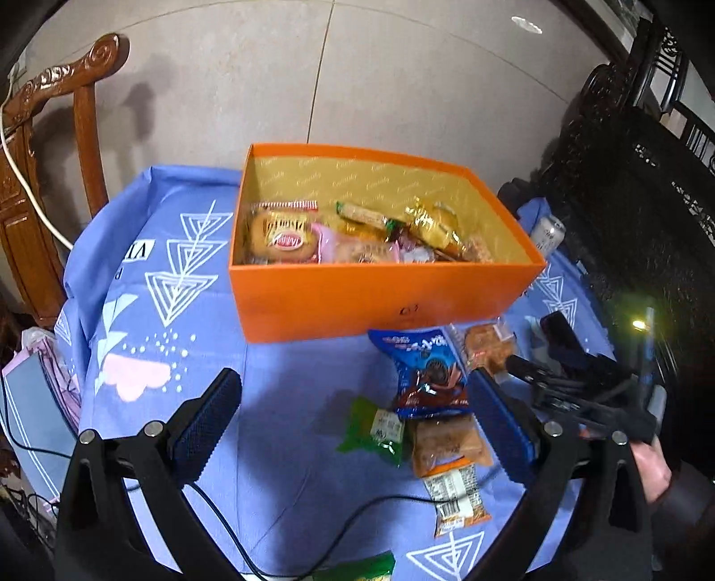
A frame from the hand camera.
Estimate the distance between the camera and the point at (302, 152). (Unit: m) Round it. roughly 0.32 meters
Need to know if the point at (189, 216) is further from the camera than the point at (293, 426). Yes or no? yes
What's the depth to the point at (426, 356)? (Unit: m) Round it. roughly 0.26 meters
